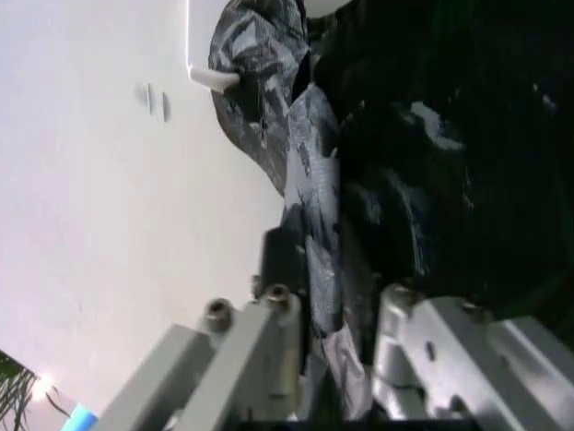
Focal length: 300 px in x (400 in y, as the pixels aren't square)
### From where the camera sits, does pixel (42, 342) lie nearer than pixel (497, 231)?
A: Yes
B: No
B

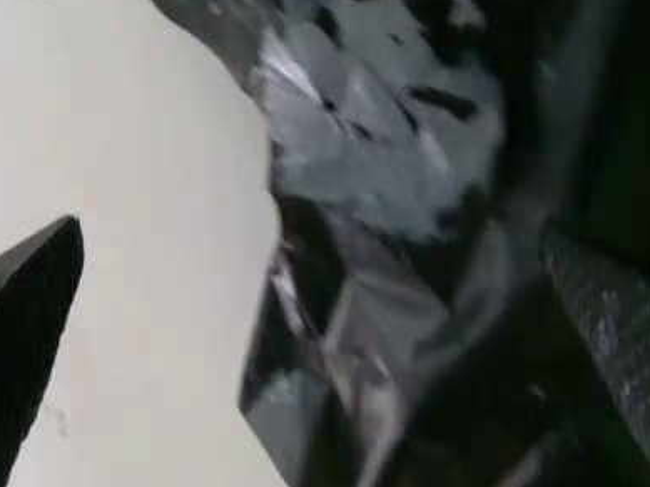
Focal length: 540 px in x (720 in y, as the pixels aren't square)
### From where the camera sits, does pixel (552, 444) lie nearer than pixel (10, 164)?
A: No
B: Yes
B

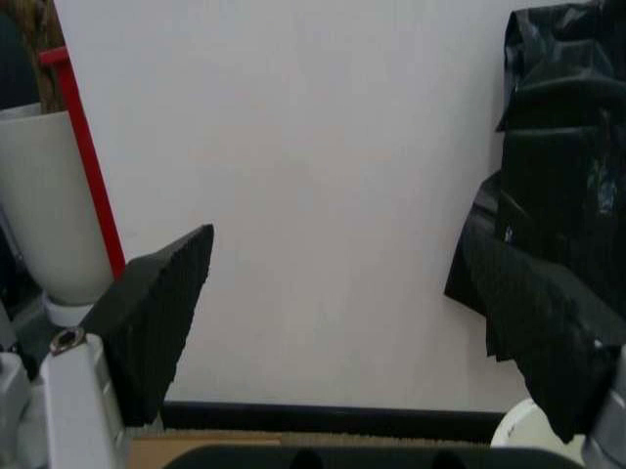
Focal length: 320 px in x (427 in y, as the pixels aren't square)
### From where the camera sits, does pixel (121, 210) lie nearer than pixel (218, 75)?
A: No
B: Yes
A

